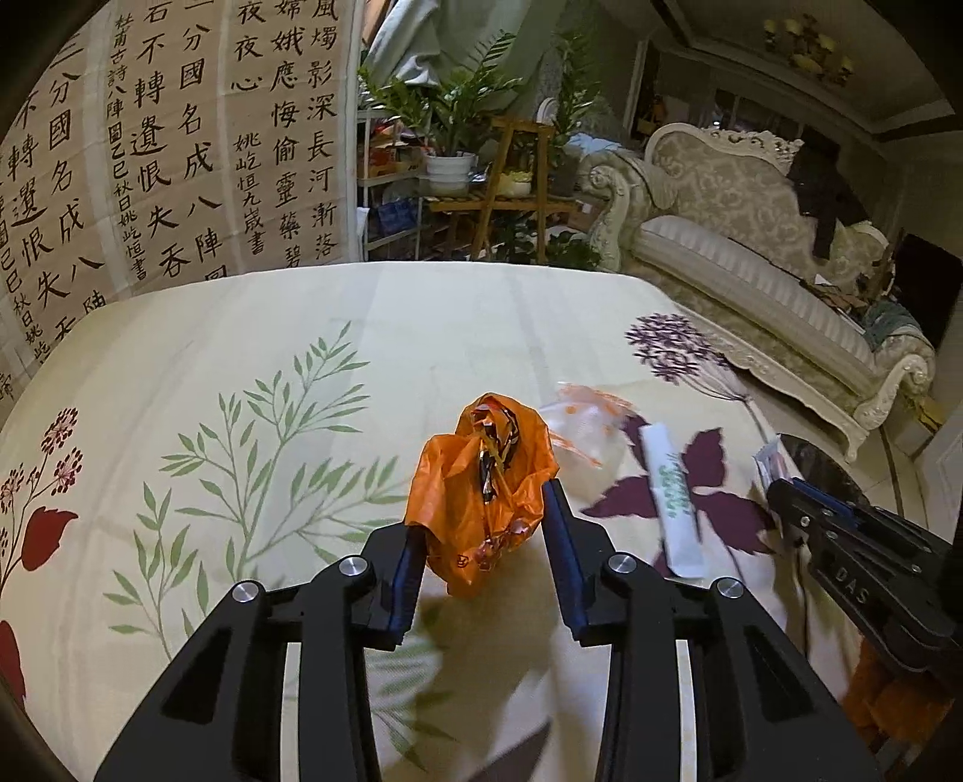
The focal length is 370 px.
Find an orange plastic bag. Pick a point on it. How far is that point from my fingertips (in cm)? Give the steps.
Where the fingertips would meet: pixel (485, 500), depth ≈ 13.1 cm
Orange plastic bag: pixel (476, 487), depth ≈ 10.5 cm
Forward = object depth - fingertip depth = 10.5 - 13.1 = -2.6 cm
Right of the fingertips ≈ -0.3 cm
Down from the fingertips ≈ -1.1 cm
Total distance = √(forward² + right² + down²) = √((-2.6)² + (-0.3)² + (-1.1)²) = 2.8 cm
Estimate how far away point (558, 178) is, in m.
1.09
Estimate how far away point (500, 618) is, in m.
0.14
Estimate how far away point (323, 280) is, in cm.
31.7
